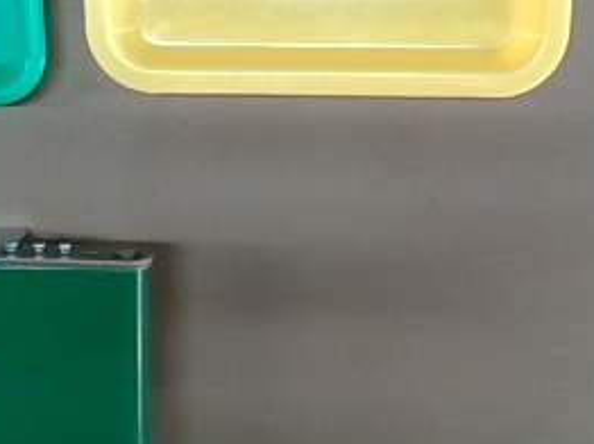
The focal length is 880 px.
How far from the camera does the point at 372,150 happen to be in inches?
20.21

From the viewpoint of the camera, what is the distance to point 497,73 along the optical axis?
48.3cm

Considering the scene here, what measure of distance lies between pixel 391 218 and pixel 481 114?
0.081m

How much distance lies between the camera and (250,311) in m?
0.539

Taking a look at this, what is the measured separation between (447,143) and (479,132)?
0.019 m

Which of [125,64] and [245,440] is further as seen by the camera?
[245,440]

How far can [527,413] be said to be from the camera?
552mm

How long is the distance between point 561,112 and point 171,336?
0.884ft

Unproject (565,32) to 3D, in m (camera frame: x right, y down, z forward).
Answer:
(0.147, -0.104, 0.474)

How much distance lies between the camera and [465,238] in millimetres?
525

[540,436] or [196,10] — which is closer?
[196,10]

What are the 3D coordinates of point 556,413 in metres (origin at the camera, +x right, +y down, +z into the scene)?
(0.162, 0.119, 0.551)

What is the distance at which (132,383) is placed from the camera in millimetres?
489

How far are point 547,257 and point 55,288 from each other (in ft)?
0.936

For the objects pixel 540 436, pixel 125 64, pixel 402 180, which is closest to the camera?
pixel 125 64

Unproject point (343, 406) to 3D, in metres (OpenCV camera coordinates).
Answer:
(0.029, 0.115, 0.553)

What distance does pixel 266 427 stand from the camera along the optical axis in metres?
0.557

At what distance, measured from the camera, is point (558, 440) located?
55.6 cm

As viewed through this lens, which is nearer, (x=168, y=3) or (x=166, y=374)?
(x=168, y=3)

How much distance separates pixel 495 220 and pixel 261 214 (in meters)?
0.139

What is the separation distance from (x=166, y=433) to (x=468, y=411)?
0.622ft

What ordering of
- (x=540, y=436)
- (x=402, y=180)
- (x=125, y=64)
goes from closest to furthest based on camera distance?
(x=125, y=64) < (x=402, y=180) < (x=540, y=436)

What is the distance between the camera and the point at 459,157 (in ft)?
1.685
